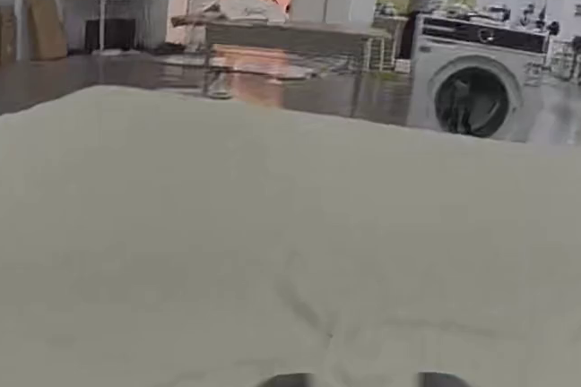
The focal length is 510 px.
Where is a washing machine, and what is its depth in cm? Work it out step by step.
Position in the image: (477, 70)
Opposite edges: (413, 67), (539, 86)
Apparent size = √((539 − 413)² + (86 − 67)²) = 127 px
True size ≈ 60.1 cm
Depth = focal length × true size / apparent size = 510 × 60.1 / 127 = 241.3 cm
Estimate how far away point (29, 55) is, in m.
4.80
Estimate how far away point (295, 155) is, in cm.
93.6
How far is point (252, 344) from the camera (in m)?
0.42
